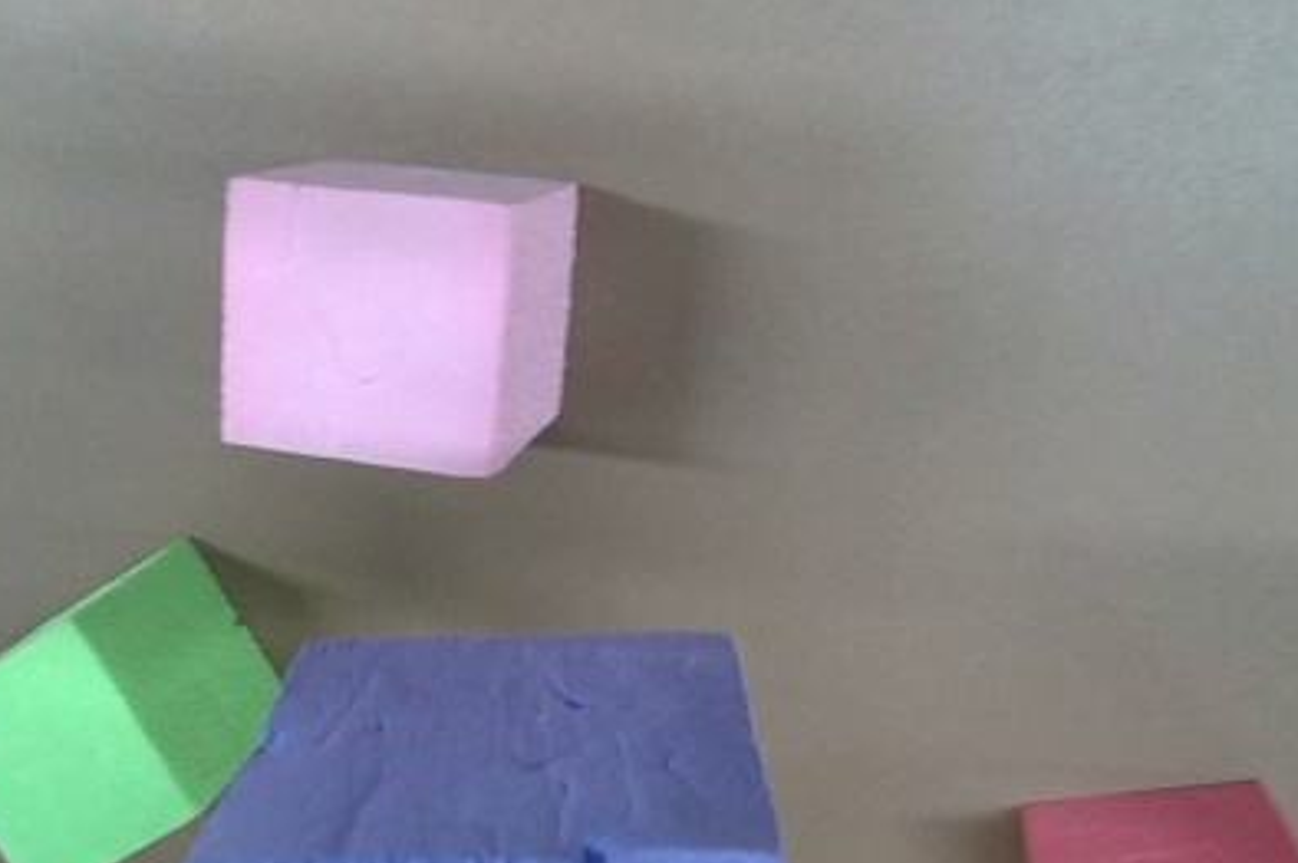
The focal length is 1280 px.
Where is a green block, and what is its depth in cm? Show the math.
Location: (93, 709)
Edges: (47, 623), (180, 827)
Size in pixels = √((180 − 47)² + (827 − 623)²) = 244 px
Real size ≈ 6.0 cm
Distance from the camera = focal length × real size ÷ size in pixels = 1280 × 6.0 ÷ 244 = 31.5 cm
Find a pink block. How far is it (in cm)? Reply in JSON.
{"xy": [396, 317], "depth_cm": 26.9}
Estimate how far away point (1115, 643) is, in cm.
31.5
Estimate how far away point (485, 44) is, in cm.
30.9
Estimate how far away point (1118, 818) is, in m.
0.317
